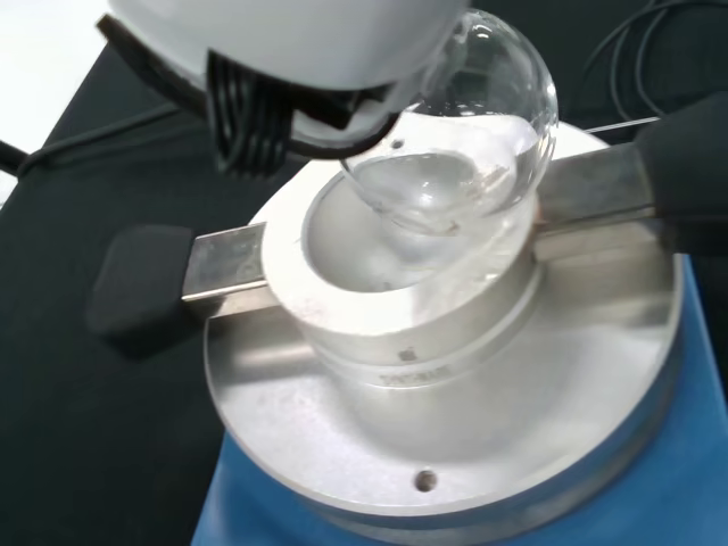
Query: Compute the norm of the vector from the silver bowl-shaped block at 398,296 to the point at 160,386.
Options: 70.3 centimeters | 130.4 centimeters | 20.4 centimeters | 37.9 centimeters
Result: 20.4 centimeters
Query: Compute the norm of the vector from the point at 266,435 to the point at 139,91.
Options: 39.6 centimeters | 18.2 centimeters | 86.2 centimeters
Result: 39.6 centimeters
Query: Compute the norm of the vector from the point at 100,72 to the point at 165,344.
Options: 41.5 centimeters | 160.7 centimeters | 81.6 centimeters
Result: 41.5 centimeters
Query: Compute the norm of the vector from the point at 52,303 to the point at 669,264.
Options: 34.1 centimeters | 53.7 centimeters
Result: 34.1 centimeters
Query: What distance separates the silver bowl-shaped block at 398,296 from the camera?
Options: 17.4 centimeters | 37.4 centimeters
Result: 17.4 centimeters
